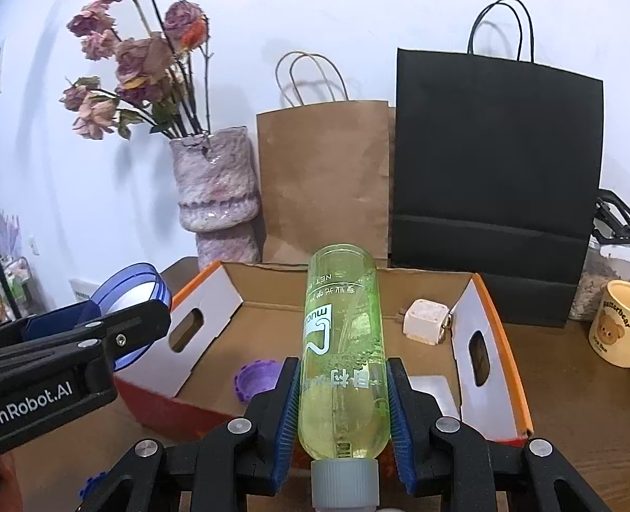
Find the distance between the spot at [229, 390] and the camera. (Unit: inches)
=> Around 11.2 in.
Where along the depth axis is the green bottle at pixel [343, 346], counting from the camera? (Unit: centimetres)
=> About 10.2 cm from the camera.
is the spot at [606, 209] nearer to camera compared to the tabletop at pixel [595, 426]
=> No.
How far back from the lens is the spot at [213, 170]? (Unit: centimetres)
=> I'd estimate 41.8 cm.
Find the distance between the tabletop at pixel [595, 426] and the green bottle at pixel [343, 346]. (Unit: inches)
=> roughly 11.4 in
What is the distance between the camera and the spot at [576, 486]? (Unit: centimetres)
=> Close to 3.6 cm.
